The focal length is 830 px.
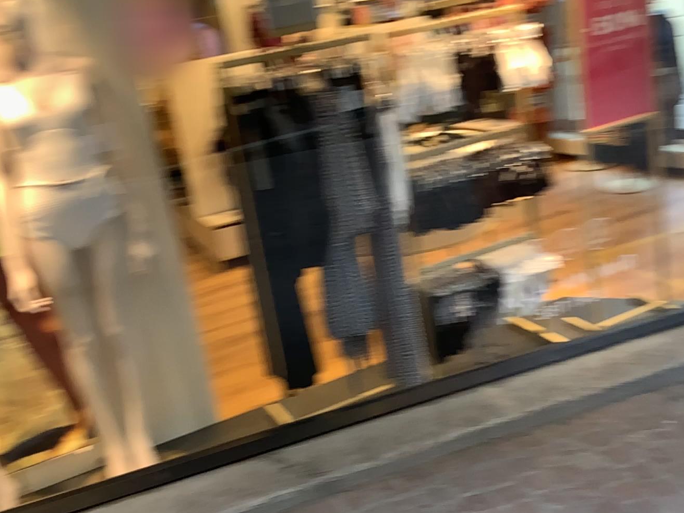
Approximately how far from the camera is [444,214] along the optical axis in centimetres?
318

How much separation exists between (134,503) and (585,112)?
90.0 inches

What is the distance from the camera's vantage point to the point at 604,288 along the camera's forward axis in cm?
458

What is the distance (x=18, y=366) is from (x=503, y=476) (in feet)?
5.81

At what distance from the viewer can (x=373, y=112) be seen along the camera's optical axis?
2.97 m

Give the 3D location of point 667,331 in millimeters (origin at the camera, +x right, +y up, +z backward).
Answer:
(1295, -299, -3296)

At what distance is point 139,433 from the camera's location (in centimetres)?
335

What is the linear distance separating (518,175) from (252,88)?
1132 mm

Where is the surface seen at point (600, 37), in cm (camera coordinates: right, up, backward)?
(106, 89, -336)

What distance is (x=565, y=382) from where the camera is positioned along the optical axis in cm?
302

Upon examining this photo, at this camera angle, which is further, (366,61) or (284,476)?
(366,61)

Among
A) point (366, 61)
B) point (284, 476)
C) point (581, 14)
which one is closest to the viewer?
point (284, 476)

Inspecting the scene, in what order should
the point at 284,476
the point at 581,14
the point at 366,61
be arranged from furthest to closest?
1. the point at 581,14
2. the point at 366,61
3. the point at 284,476

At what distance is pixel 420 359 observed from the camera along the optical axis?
129 inches

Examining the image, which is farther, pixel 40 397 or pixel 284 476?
pixel 40 397

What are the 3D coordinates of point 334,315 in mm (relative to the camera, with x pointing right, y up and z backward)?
(-28, -225, -3145)

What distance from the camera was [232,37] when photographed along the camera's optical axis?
9.34ft

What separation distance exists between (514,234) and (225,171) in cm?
121

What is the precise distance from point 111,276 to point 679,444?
2005 mm

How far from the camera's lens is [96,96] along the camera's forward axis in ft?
9.50

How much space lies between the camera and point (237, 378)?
14.9 ft

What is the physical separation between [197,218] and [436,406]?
1.05 meters
